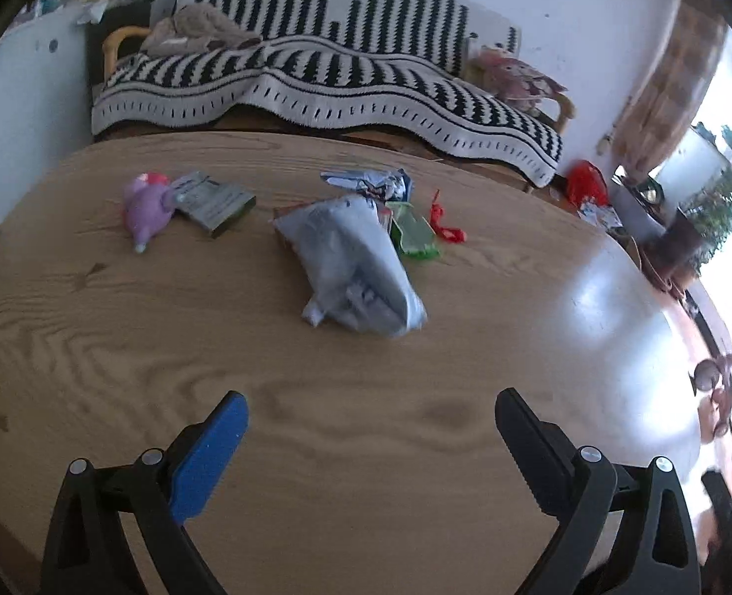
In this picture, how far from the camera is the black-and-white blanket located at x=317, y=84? 67.3cm
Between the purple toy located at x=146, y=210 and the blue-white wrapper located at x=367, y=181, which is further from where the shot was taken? the blue-white wrapper
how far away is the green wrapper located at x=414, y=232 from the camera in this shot 27.2cm
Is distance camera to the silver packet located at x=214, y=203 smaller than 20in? yep
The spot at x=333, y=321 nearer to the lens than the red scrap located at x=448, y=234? yep
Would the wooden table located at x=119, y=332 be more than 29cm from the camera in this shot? nope
